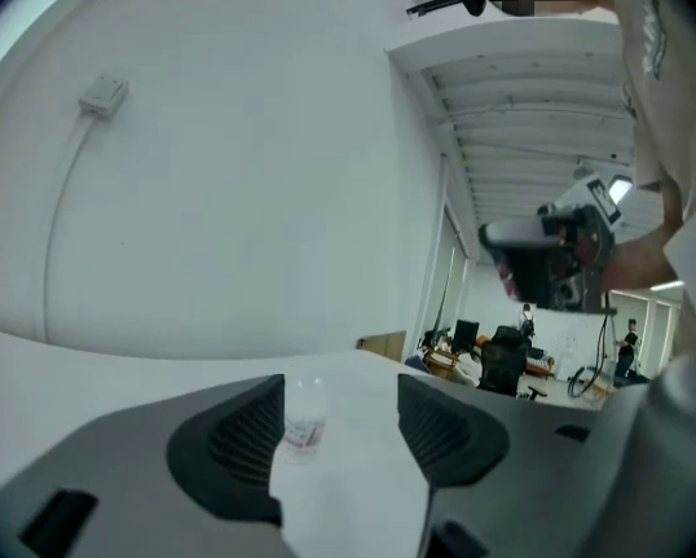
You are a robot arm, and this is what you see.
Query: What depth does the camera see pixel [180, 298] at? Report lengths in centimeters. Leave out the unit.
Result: 35.2
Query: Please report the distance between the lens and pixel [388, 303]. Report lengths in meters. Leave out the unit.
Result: 1.093
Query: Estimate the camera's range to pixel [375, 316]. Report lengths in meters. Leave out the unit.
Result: 1.000
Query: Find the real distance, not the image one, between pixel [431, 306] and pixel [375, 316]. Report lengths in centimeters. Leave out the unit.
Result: 173.0
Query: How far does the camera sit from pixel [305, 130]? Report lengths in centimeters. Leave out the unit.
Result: 52.1
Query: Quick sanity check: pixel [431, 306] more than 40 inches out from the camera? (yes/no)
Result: yes
